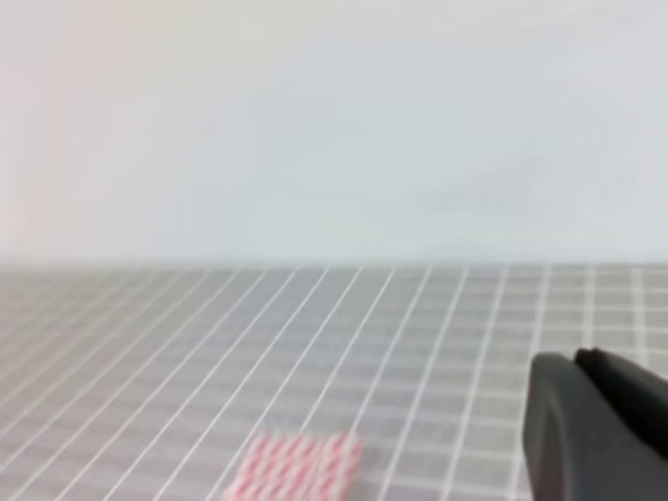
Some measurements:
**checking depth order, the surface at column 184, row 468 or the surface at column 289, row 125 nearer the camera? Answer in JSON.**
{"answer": "surface at column 184, row 468"}

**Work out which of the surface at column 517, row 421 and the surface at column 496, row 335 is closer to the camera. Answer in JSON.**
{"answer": "surface at column 517, row 421"}

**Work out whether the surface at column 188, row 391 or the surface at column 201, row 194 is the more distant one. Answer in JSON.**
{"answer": "surface at column 201, row 194"}

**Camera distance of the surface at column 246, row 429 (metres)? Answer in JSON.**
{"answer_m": 0.569}

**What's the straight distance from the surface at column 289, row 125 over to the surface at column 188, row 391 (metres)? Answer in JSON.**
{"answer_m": 0.314}

